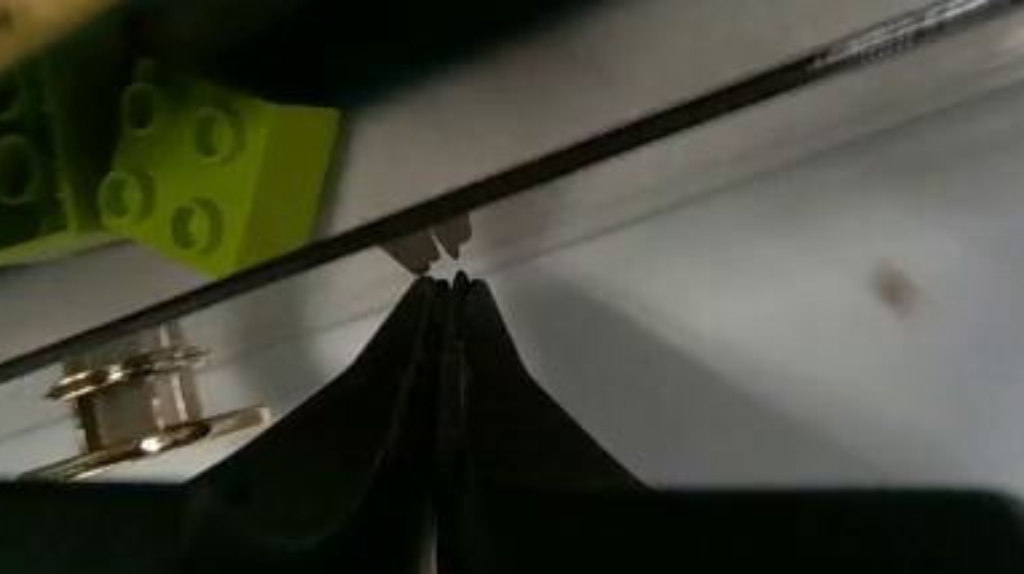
Input: How wide do my fingers need to spread to hold the yellow-green lego seen at [218, 173]?
Output: Width-wise, the yellow-green lego seen at [218, 173] comes in at 35 mm.
